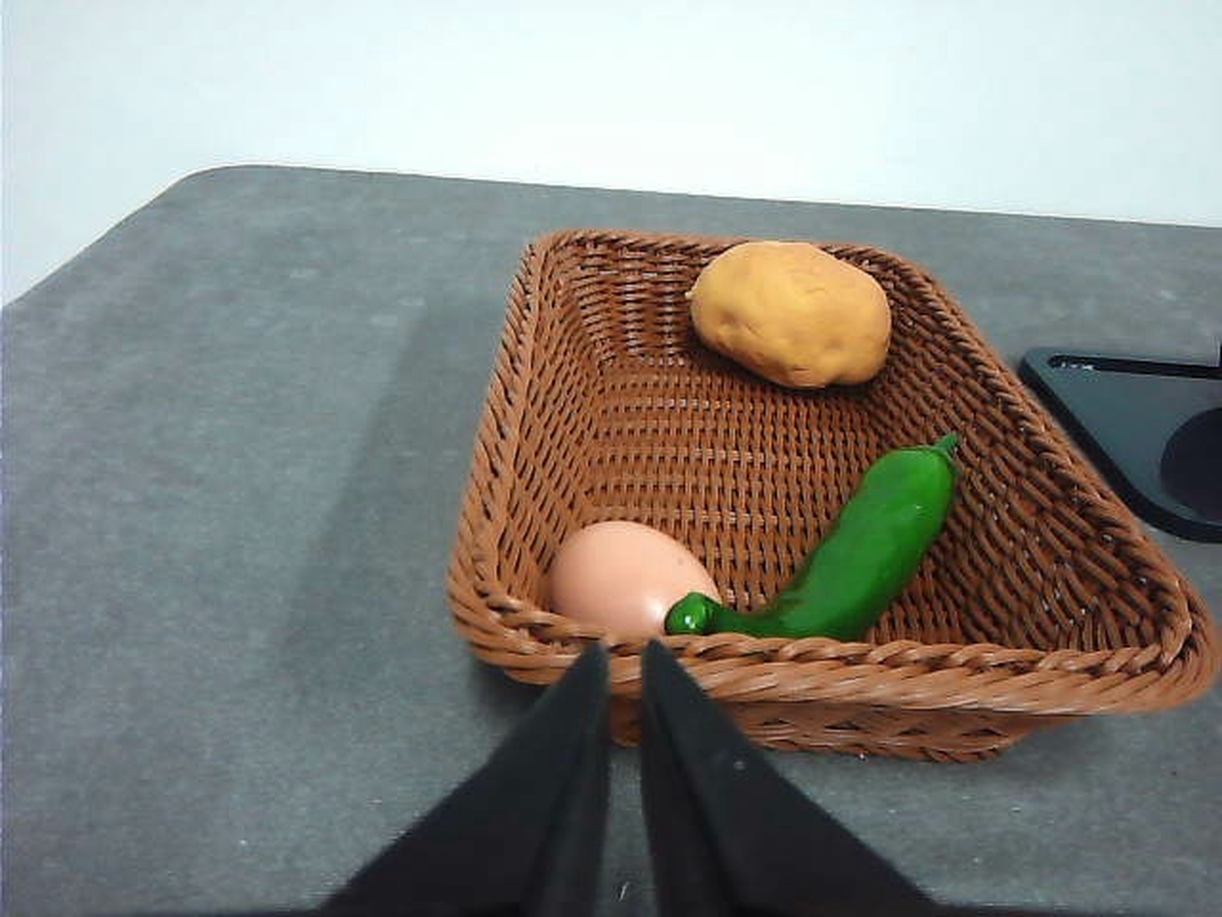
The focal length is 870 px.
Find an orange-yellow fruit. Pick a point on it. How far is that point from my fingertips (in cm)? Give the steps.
Where the fingertips would meet: at (632, 668), depth: about 12.3 cm
Orange-yellow fruit: at (793, 316), depth: about 37.7 cm
Forward = object depth - fingertip depth = 37.7 - 12.3 = 25.4 cm
Right of the fingertips: about 7.2 cm
Down from the fingertips: about -9.2 cm
Total distance = sqrt(forward^2 + right^2 + down^2) = sqrt(25.4^2 + 7.2^2 + (-9.2)^2) = 28.0 cm
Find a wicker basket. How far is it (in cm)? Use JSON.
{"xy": [575, 365], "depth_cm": 39.1}
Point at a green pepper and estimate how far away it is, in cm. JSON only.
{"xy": [850, 554], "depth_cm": 27.2}
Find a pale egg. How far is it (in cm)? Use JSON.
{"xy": [631, 579], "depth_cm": 24.1}
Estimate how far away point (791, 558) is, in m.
0.314
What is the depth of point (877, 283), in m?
0.431
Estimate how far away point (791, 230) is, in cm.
66.3
